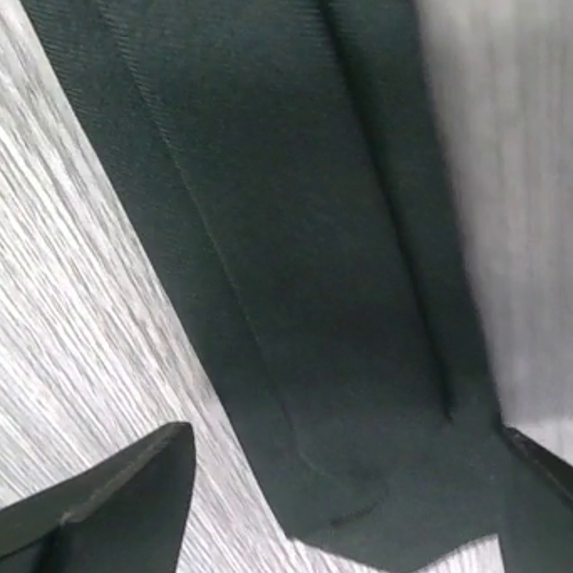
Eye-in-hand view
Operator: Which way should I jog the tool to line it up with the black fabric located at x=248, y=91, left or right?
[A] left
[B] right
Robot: [A] left
